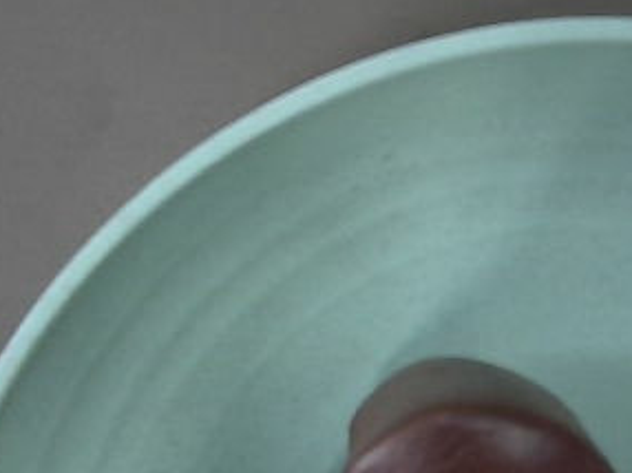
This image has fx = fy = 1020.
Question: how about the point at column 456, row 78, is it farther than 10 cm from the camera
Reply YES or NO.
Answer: YES

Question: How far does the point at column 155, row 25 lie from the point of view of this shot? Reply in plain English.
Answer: The point at column 155, row 25 sits 16.7 cm from the camera.

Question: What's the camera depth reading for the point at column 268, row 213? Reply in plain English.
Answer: In camera coordinates, the point at column 268, row 213 has a depth of 15.7 cm.

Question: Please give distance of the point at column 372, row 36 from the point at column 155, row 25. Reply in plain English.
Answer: A string stretched from the point at column 372, row 36 to the point at column 155, row 25 would measure 3.5 cm.

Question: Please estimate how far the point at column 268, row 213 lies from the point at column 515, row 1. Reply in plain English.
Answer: Going straight from the point at column 268, row 213 to the point at column 515, row 1 covers 5.3 cm.

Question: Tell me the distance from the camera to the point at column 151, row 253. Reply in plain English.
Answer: The distance from the camera to the point at column 151, row 253 is 15.0 cm.

